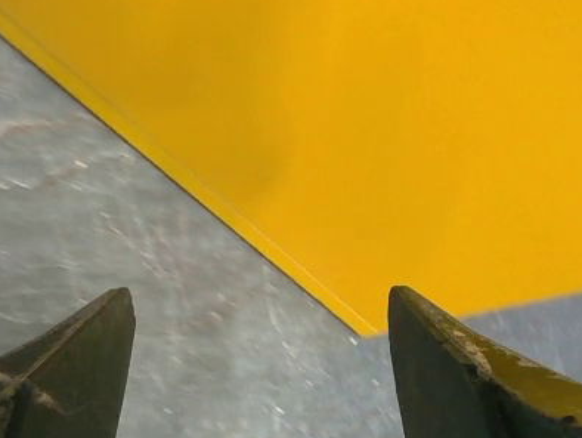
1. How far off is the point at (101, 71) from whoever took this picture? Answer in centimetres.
Around 21.8 centimetres.
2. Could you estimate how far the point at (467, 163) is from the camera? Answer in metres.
Approximately 0.200 metres.
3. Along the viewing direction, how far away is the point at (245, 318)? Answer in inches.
I'd estimate 10.3 inches.
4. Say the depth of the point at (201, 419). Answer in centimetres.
About 23.0 centimetres from the camera.
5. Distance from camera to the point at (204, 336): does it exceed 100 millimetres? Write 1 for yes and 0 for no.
1
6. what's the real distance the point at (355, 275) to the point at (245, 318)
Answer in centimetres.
Roughly 5.4 centimetres.
